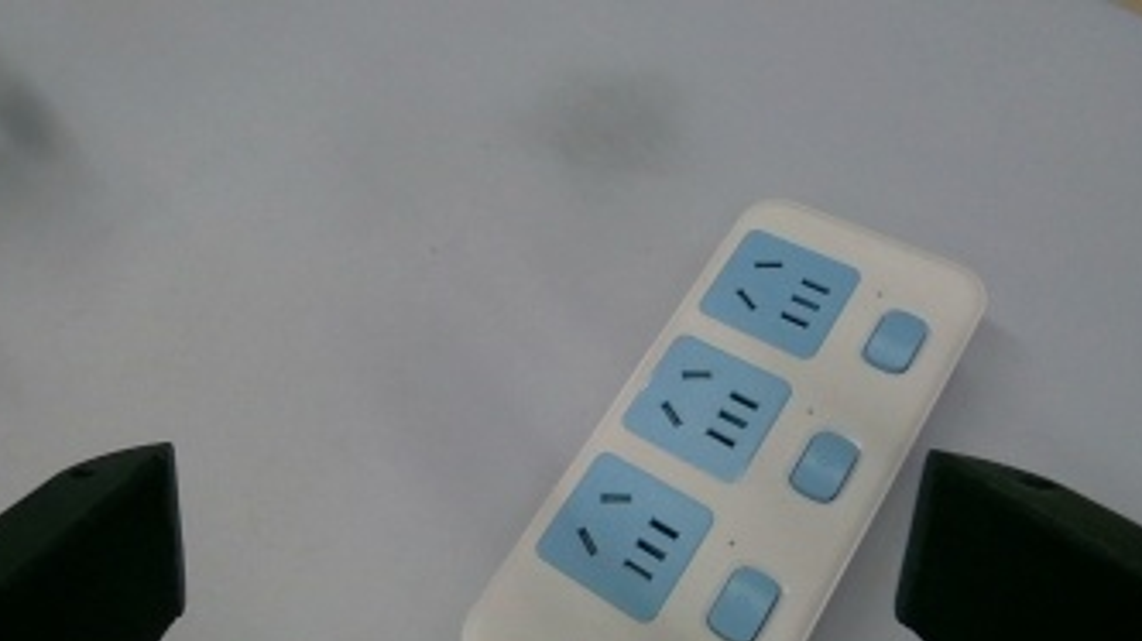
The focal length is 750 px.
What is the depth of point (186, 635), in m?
0.230
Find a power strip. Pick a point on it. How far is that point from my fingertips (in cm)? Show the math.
Where the fingertips would meet: at (520, 454), depth ≈ 11.2 cm
Power strip: at (643, 618), depth ≈ 17.9 cm
Forward = object depth − fingertip depth = 17.9 − 11.2 = 6.7 cm
Right of the fingertips ≈ 3.5 cm
Down from the fingertips ≈ 4.3 cm
Straight-line distance = √(forward² + right² + down²) = √(6.7² + 3.5² + 4.3²) = 8.7 cm
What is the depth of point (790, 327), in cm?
20.4
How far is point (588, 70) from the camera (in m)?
0.298
